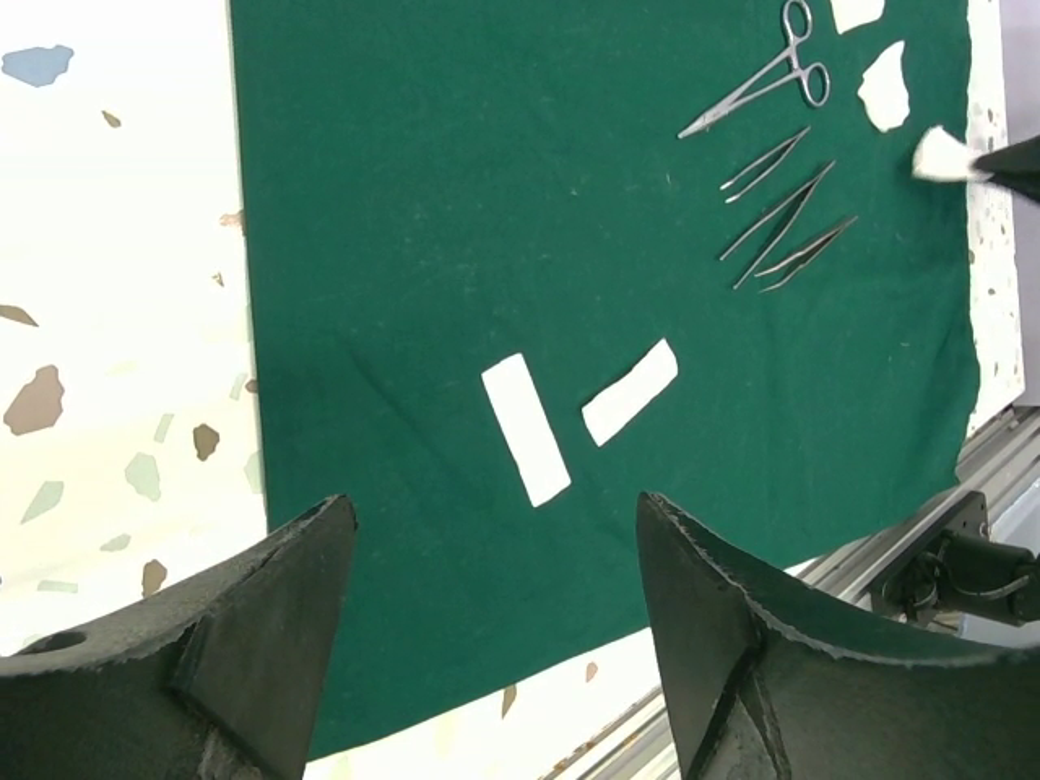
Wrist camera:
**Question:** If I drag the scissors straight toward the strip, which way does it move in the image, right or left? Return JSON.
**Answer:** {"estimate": "left"}

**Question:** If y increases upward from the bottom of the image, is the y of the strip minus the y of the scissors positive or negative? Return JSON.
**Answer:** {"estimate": "negative"}

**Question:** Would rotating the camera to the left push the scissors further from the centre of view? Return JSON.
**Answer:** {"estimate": "yes"}

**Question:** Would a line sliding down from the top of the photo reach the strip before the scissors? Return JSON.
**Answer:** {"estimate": "no"}

